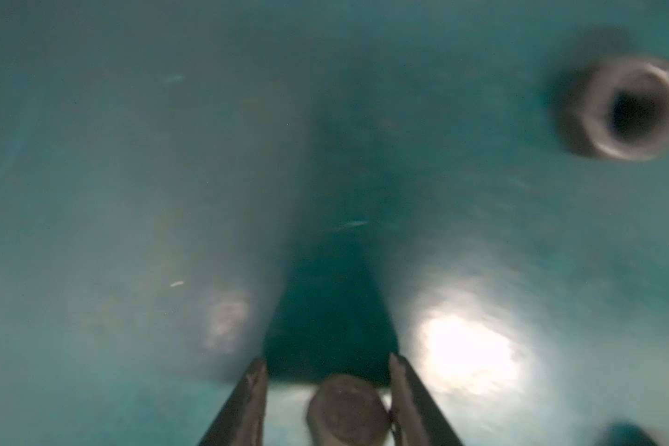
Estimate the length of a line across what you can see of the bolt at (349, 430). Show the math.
True size ≈ 2.2 cm
Edges: (309, 435), (389, 427)
Apparent size = sqrt((389 - 309)^2 + (435 - 427)^2) = 80 px
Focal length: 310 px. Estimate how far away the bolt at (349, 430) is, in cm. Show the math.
Depth = focal length * true size / apparent size = 310 * 2.2 / 80 = 8.5 cm
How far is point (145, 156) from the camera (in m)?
0.087
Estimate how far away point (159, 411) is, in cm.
10.4
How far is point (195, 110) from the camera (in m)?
0.084
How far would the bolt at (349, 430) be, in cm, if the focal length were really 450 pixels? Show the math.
Depth = focal length * true size / apparent size = 450 * 2.2 / 80 = 12.4 cm
